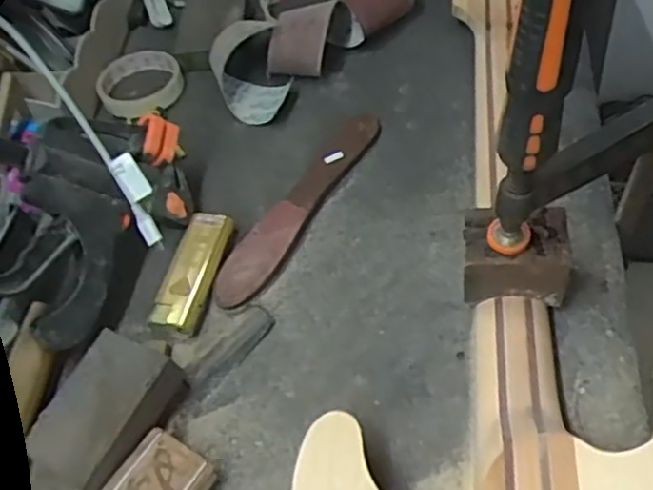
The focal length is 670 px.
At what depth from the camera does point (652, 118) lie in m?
0.44

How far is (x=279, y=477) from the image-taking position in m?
0.45

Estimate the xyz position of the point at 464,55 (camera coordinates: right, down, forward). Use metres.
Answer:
(0.141, -0.193, 0.685)

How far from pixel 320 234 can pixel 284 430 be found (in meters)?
0.17

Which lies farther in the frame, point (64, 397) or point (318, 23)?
point (318, 23)

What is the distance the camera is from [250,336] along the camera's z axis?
0.51 meters

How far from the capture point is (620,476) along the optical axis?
38.5 centimetres

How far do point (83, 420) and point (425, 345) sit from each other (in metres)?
0.25

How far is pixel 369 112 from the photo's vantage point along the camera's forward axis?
25.19 inches

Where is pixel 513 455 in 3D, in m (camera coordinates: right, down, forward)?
(0.113, 0.126, 0.403)

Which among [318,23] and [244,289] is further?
[318,23]

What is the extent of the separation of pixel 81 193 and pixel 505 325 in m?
0.33

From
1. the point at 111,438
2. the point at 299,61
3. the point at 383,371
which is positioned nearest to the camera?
the point at 111,438

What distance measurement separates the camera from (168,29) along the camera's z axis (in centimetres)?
73.4

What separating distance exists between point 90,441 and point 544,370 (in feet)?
1.01

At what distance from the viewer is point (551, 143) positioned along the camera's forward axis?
0.37 meters

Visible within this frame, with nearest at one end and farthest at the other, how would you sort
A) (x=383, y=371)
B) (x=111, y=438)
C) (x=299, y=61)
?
(x=111, y=438), (x=383, y=371), (x=299, y=61)

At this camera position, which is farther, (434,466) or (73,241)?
(73,241)

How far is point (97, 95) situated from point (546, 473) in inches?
20.70

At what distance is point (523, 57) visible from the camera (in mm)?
325

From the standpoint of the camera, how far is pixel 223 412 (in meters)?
0.48

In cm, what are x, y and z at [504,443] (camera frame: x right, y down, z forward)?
(10.9, 12.1, 40.9)

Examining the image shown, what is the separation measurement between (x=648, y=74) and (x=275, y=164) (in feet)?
2.95
